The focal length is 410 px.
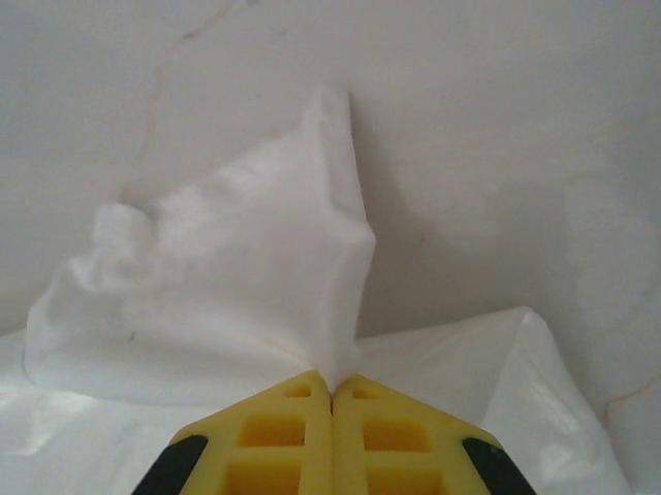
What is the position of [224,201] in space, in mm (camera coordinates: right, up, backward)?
(-53, 23, -206)

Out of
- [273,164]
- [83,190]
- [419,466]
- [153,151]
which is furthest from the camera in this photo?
[83,190]

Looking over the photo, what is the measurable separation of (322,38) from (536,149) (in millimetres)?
103

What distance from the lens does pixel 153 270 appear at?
0.733 ft

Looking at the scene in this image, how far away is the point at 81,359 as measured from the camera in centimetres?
23.6

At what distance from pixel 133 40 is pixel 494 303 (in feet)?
0.77

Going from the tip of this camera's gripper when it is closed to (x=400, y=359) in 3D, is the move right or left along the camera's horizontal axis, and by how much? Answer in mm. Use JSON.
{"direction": "right", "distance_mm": 30}

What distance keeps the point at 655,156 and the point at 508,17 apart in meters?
0.07

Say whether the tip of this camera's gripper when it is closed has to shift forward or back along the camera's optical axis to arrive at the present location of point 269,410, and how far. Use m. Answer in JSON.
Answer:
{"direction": "back", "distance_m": 0.021}

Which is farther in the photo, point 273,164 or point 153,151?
point 153,151

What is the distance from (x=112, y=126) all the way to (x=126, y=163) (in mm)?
25

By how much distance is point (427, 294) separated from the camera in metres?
0.17

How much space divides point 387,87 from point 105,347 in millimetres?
206

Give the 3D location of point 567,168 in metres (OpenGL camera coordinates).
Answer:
(0.087, 0.029, -0.147)

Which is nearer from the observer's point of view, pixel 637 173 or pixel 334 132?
pixel 637 173

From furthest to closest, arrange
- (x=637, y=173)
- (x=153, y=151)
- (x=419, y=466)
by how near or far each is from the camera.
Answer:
(x=153, y=151) > (x=637, y=173) > (x=419, y=466)

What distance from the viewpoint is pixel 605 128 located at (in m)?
0.14

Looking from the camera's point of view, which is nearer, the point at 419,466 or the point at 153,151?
the point at 419,466

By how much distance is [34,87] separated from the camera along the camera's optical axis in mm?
268

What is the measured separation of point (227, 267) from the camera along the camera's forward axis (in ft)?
0.66

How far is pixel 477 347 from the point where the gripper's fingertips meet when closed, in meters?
0.09

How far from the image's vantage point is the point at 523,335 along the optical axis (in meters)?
0.15

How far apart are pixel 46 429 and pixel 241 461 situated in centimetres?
29.1

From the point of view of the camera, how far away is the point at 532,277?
15.5 cm

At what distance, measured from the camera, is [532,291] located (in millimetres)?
155

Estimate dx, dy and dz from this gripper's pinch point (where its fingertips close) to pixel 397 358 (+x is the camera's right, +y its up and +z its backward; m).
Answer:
(0.028, -0.014, -0.081)

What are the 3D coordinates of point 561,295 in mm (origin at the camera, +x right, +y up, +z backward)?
(87, -18, -151)
